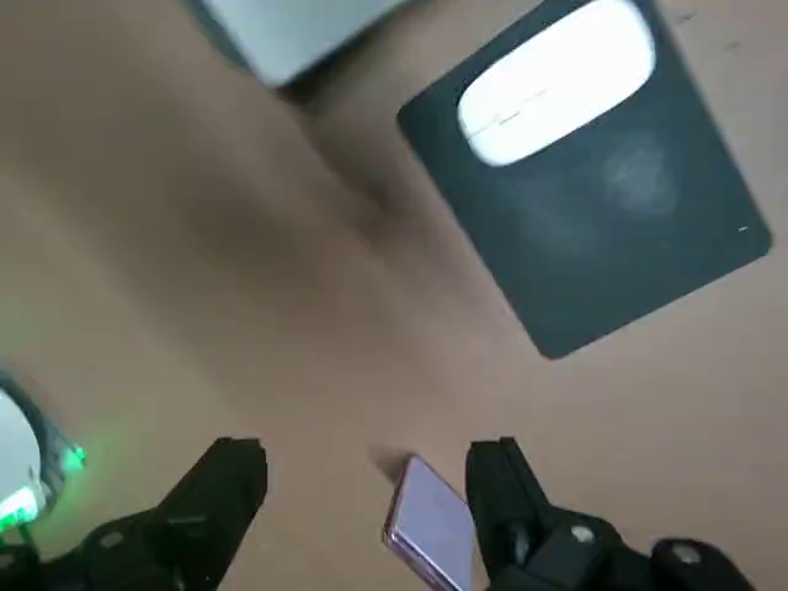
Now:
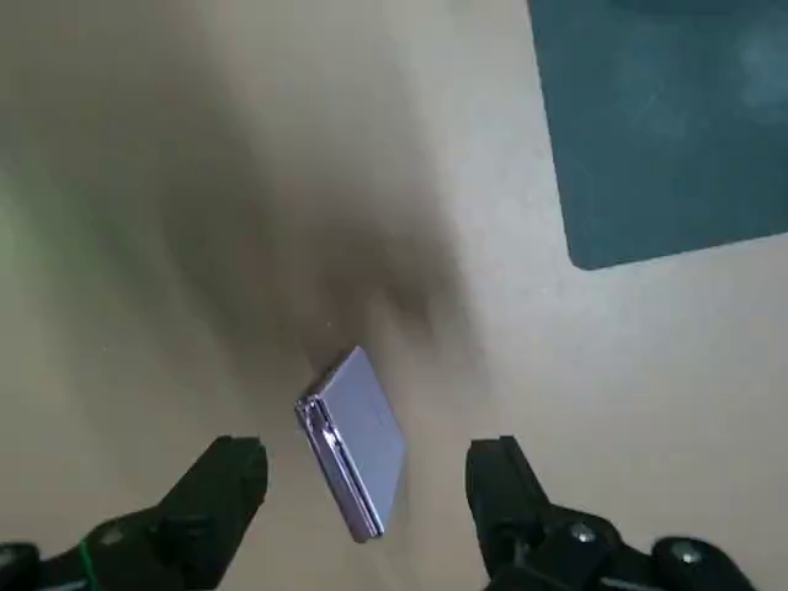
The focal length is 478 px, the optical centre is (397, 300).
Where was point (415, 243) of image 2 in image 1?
[425, 379]
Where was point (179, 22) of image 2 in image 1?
[211, 291]
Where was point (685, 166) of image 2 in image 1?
[599, 267]
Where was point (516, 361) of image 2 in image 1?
[530, 434]
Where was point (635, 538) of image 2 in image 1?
[672, 528]
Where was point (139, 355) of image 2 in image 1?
[272, 503]
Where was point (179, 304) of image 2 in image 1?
[284, 465]
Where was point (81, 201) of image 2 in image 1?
[196, 420]
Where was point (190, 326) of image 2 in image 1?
[297, 476]
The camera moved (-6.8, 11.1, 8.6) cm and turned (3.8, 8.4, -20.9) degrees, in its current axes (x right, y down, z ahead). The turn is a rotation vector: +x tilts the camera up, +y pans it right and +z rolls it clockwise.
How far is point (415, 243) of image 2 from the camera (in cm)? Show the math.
In image 1: (425, 379)
Lens distortion: small
Corrected for the turn = (425, 379) rotated by (-3.8, -8.4, 20.9) degrees = (320, 404)
Shift in y = 404 − 243 = 161 px
Pixels from centre = 404 − 300 = 104 px
Depth = (focal length × move down − pixels from centre × move ahead) ÷ shift = (478 × 11.1 − 104 × 8.6) ÷ 161 = (5305.8 − 894.4) ÷ 161 = 4411.4 ÷ 161 = 27.4 cm
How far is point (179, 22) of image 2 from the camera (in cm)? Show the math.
In image 1: (211, 291)
Lens distortion: small
Corrected for the turn = (211, 291) rotated by (-3.8, -8.4, 20.9) degrees = (138, 239)
Shift in y = 239 − 22 = 217 px
Pixels from centre = 239 − 300 = -61 px
Depth = (focal length × move down − pixels from centre × move ahead) ÷ shift = (478 × 11.1 − (-61) × 8.6) ÷ 217 = (5305.8 − (-524.6)) ÷ 217 = 5830.4 ÷ 217 = 26.9 cm
